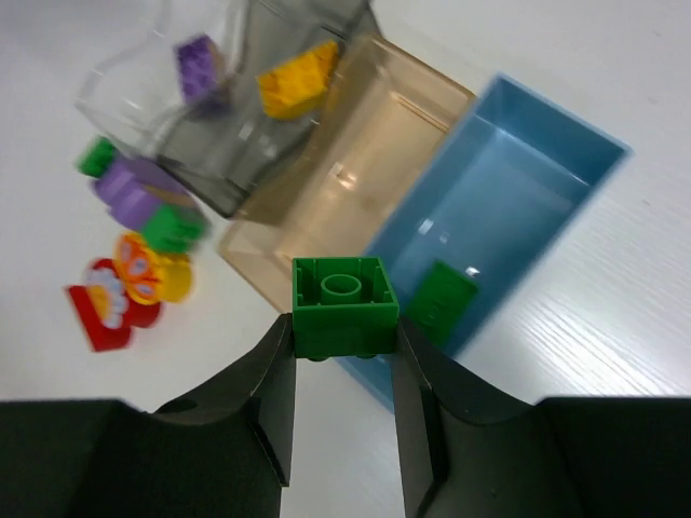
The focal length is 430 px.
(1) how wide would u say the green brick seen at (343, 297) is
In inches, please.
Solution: Roughly 1.3 in.
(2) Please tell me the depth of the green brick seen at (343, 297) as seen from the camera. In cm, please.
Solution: It's about 14.3 cm away.
